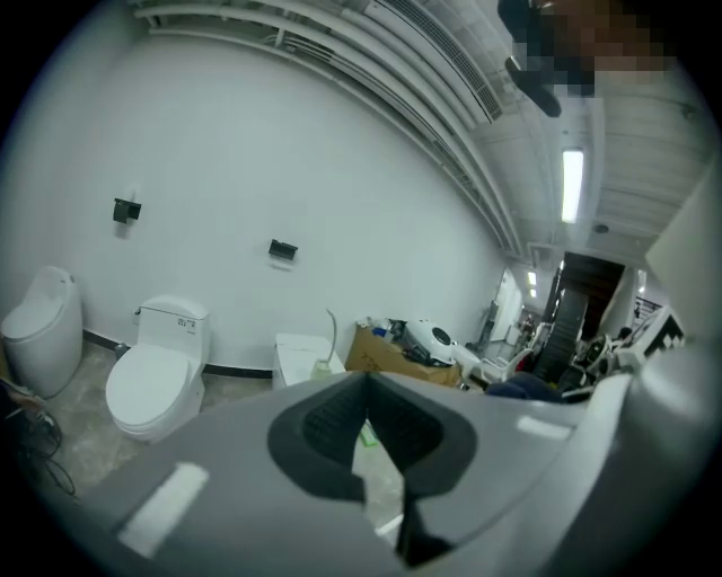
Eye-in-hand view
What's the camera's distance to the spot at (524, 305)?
approximately 4.6m
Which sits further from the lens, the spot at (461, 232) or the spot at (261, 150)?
the spot at (461, 232)
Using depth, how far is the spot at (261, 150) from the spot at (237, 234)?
approximately 0.6m
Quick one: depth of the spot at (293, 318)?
approximately 1.3m
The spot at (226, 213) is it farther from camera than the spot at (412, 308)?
no
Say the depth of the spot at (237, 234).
approximately 0.9m
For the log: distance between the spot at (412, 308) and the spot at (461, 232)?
approximately 1.3m
